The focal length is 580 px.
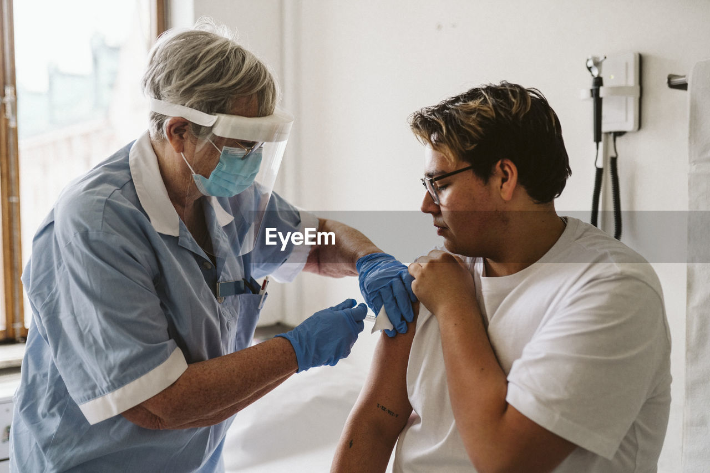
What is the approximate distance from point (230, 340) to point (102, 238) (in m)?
0.46

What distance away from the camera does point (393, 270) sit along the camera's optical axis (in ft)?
4.67

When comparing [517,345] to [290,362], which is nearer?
[517,345]

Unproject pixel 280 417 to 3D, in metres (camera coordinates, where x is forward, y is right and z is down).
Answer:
(2.01, -0.26, 0.63)

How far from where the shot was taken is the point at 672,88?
143 centimetres

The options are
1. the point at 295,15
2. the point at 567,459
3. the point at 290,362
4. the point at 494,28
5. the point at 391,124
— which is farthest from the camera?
the point at 295,15

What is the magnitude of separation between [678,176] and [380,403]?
0.94 m

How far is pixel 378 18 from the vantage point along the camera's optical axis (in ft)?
8.01

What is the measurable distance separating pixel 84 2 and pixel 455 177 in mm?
2267

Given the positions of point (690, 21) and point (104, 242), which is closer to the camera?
point (104, 242)

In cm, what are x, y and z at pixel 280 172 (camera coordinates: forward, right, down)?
(299, -39, -33)

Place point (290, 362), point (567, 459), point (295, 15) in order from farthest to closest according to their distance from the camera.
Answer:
point (295, 15) > point (290, 362) > point (567, 459)

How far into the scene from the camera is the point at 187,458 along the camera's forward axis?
1.33 meters

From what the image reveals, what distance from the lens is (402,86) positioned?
233cm

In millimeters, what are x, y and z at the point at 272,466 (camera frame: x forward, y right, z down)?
(1818, -260, 726)

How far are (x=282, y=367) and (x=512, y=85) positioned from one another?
76cm

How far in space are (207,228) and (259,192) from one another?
0.54 ft

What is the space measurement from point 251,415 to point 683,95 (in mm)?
1645

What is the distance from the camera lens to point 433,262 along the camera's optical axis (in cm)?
123

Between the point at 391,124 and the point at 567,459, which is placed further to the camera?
the point at 391,124

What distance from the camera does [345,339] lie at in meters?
1.37

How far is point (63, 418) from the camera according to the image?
1198 millimetres

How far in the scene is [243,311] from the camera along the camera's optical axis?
1.54m
